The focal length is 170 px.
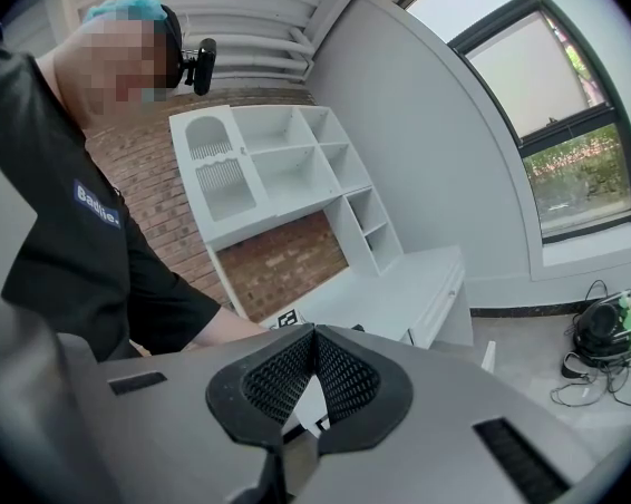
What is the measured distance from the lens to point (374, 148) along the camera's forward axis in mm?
1150

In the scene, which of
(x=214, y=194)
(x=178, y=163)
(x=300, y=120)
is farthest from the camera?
(x=300, y=120)

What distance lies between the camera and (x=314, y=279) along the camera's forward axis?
108.1 cm

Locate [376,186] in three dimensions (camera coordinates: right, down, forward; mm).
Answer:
(501, -532, 1286)

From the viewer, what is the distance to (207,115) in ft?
1.843

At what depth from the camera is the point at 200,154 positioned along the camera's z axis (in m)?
0.601

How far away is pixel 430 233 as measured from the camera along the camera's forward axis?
1.103 meters

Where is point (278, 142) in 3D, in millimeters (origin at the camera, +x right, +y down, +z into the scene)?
(-251, -727, 981)

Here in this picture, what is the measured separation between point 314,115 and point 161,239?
1210 millimetres

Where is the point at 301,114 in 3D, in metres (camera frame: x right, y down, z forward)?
(-0.084, -0.816, 0.824)

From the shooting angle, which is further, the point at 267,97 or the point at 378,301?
the point at 267,97

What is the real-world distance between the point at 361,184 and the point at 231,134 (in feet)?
2.517

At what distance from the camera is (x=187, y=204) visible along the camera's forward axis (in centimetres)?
77.3

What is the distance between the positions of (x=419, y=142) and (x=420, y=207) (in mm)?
460

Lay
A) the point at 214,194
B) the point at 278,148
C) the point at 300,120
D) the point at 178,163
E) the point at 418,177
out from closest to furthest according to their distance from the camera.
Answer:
the point at 178,163 → the point at 214,194 → the point at 278,148 → the point at 300,120 → the point at 418,177

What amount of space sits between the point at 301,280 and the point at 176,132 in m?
1.007

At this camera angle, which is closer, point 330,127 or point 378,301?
point 378,301

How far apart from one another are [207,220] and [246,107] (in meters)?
0.658

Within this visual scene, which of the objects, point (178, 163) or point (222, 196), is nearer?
point (178, 163)

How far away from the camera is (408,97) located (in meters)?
0.776

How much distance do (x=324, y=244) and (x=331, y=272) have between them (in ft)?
0.639

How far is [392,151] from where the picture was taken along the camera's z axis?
1.054 m

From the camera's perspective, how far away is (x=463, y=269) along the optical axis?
727 mm
